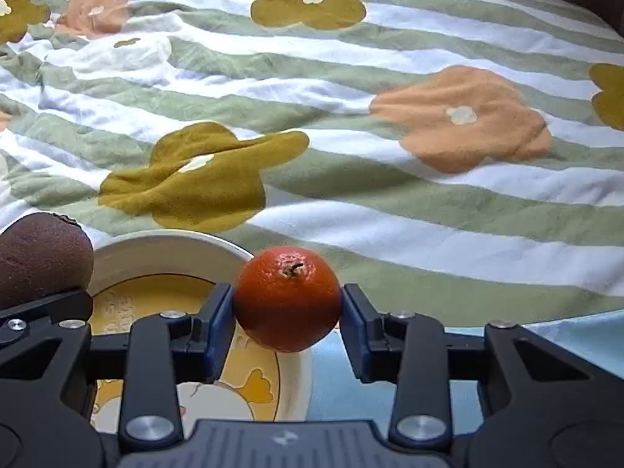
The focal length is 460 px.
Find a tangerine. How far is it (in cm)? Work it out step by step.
Pixel: (286, 294)
Edges: (253, 258), (320, 339)
Span in the image = sqrt((320 - 253)^2 + (339 - 258)^2) = 105 px
True span ≈ 3.1 cm
Depth = focal length * true span / span in the image = 460 * 3.1 / 105 = 13.6 cm
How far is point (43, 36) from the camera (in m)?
1.030
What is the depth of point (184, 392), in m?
0.253
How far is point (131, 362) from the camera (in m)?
0.076
